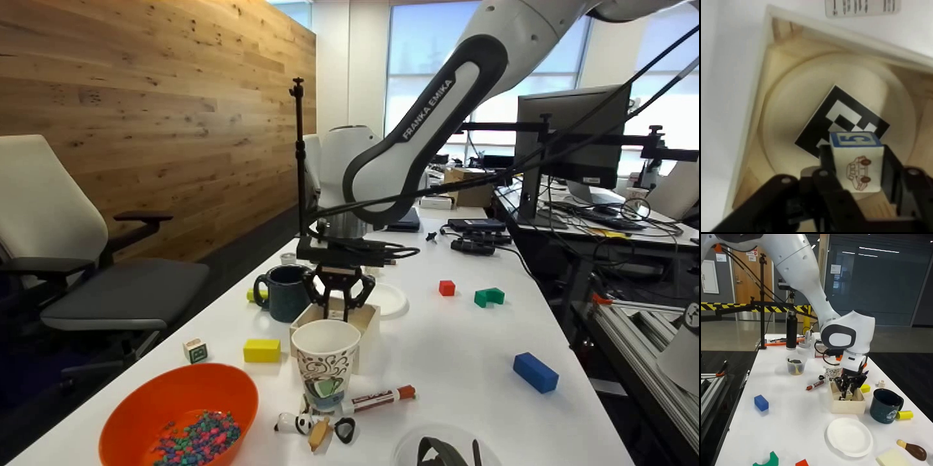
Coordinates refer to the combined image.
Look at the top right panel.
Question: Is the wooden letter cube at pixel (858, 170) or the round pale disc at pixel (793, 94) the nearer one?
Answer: Looks like the wooden letter cube.

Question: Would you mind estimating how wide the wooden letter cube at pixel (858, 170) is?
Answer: Around 0.029 m across.

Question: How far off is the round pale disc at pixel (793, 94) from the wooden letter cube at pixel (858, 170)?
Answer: Estimated: 0.072 m.

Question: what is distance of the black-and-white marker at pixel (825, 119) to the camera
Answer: The black-and-white marker at pixel (825, 119) sits about 0.188 m away.

